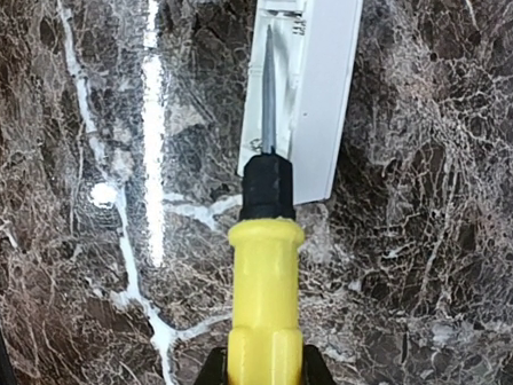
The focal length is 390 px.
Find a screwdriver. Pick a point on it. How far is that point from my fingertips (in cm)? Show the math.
Where the fingertips would meet: at (264, 362), depth ≈ 9.4 cm
Screwdriver: at (265, 339), depth ≈ 7.8 cm
Forward = object depth - fingertip depth = 7.8 - 9.4 = -1.6 cm
Right of the fingertips ≈ 0.0 cm
Down from the fingertips ≈ -1.4 cm
Straight-line distance = sqrt(forward^2 + right^2 + down^2) = sqrt((-1.6)^2 + 0.0^2 + (-1.4)^2) = 2.1 cm
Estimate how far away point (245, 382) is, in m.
0.074
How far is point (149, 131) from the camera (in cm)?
15.8
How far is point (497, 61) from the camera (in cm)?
13.7
